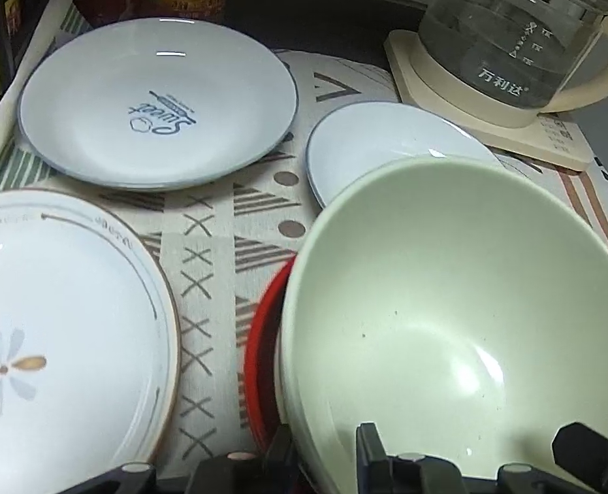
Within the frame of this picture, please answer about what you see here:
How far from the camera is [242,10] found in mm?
442

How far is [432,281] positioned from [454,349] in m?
0.032

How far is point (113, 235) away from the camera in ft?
0.830

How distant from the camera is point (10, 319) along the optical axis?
231mm

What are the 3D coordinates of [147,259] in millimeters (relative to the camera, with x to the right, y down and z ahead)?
(-81, 5, 245)

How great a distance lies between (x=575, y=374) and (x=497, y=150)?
30.3 cm

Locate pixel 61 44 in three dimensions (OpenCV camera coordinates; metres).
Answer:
(-0.195, -0.170, 0.335)

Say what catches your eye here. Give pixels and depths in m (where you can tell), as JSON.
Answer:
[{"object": "smaller blue-rimmed plate", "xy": [388, 145], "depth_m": 0.374}, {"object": "glass kettle", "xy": [519, 34]}, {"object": "pale green bowl", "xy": [467, 328], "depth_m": 0.195}, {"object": "red bowl", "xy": [264, 354]}, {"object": "flower-patterned plate", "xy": [10, 361], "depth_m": 0.219}]

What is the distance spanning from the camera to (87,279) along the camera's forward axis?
0.817 feet

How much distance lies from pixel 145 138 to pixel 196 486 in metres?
0.294

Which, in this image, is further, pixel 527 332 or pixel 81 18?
pixel 81 18

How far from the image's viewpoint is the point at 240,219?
0.312m

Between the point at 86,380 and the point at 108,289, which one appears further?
the point at 108,289

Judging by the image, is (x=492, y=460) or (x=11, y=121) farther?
(x=11, y=121)

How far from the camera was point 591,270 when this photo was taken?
16.9 cm

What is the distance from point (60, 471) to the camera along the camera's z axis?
0.193 metres

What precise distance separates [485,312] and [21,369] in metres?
0.229

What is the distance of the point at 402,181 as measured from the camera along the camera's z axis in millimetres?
163
